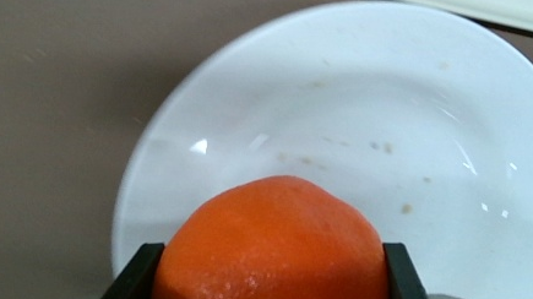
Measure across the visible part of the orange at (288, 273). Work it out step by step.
Real span ≈ 6.7 cm
Opposite edges: (156, 273), (386, 273)
Span in the image = 386 − 156 = 230 px
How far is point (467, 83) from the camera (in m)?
0.233
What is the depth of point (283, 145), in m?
0.237
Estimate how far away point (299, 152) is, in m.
0.240
